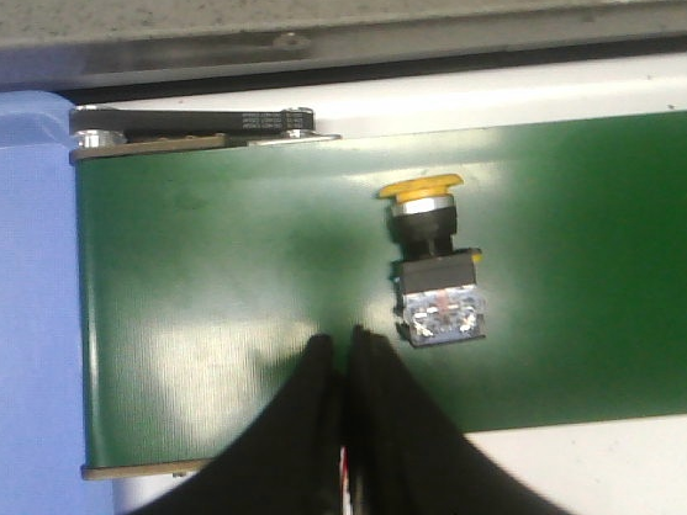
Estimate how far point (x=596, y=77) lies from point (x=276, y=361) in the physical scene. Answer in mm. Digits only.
214
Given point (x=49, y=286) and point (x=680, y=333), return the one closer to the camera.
point (x=680, y=333)
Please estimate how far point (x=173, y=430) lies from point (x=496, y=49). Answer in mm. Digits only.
242
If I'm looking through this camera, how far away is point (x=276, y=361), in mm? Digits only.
289
